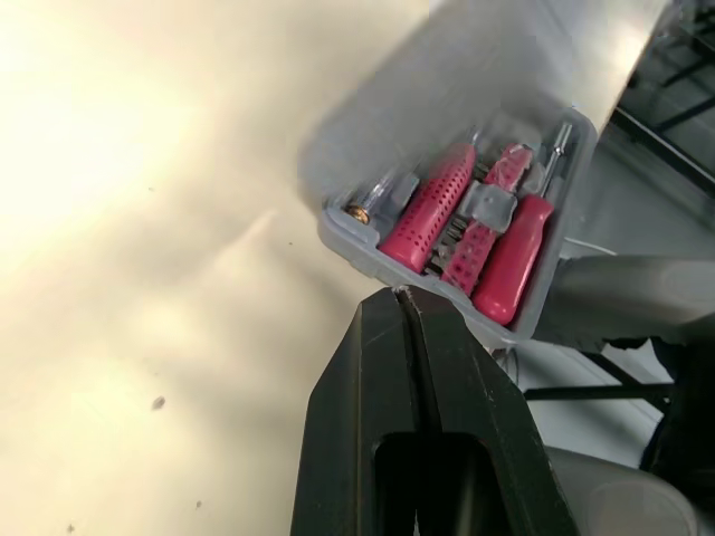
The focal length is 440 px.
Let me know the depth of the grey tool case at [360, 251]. approx. 203 mm
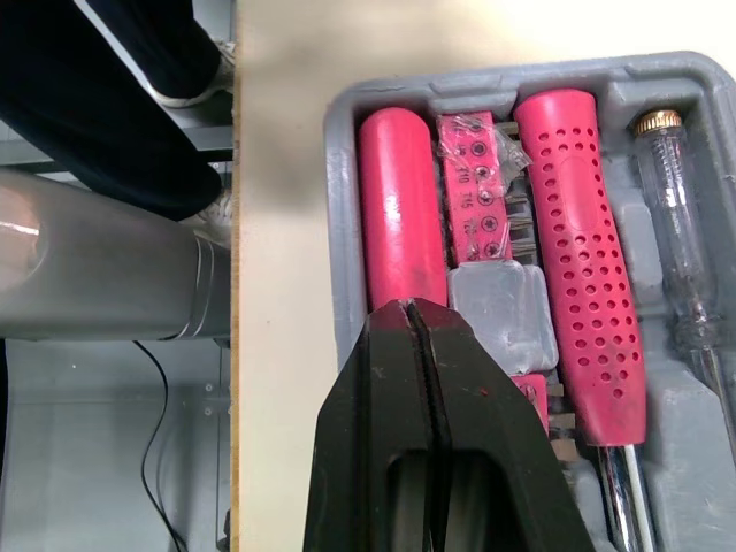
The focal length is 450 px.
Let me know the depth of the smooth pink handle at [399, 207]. approx. 127 mm
